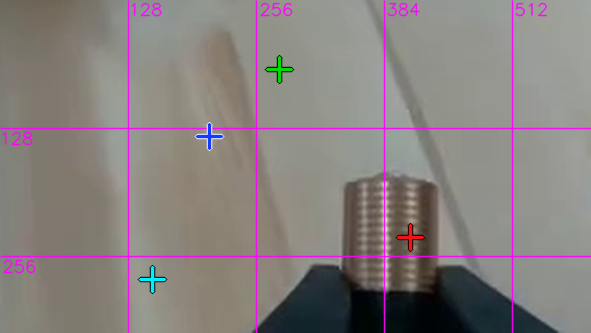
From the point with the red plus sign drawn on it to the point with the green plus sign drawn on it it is 0.13 metres.
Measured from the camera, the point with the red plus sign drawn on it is 0.10 metres away.
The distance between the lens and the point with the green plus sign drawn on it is 0.22 metres.
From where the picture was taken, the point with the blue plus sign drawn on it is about 0.21 metres away.
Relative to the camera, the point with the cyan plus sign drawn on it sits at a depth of 0.19 metres.
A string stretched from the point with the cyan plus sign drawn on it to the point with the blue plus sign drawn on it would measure 0.04 metres.
